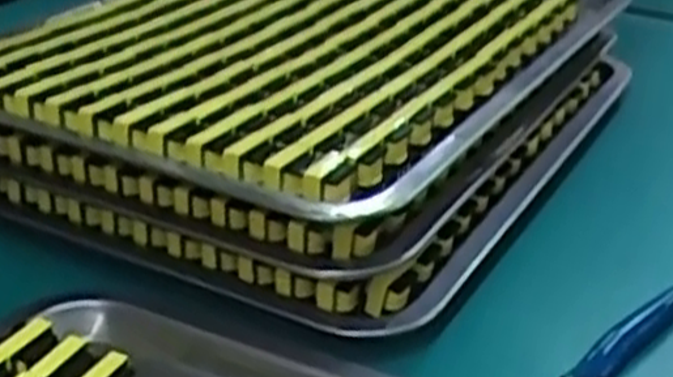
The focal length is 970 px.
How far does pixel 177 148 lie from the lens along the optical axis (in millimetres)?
435

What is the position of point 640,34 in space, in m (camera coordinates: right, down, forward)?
(0.254, -0.129, 0.797)

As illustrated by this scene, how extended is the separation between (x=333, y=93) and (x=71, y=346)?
17.6 cm

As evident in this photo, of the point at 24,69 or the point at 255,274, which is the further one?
the point at 24,69

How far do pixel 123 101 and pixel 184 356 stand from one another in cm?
13.5

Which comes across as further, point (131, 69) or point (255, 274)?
point (131, 69)

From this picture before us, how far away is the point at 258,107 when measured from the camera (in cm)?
46.7

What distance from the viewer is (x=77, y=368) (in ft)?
1.236

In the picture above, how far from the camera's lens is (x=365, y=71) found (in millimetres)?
503

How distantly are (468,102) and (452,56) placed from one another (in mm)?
51

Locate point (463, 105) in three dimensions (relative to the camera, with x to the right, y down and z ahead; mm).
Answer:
(65, -43, 494)

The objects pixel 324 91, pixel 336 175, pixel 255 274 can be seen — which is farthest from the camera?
pixel 324 91

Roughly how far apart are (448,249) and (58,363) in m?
0.185

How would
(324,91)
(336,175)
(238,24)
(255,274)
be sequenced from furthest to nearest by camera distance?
(238,24)
(324,91)
(255,274)
(336,175)

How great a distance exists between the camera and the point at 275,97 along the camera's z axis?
484 mm

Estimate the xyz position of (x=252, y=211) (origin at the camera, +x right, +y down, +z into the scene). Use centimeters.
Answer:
(-3.6, 1.0, 42.3)

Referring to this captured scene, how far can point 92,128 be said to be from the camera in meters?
0.453

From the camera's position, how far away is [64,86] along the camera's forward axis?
484mm

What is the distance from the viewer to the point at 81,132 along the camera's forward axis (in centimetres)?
45.4

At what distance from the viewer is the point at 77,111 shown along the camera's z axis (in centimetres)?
45.7

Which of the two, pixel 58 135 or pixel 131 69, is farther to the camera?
pixel 131 69

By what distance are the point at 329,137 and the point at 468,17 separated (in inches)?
7.70

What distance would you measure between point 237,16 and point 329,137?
0.577 ft
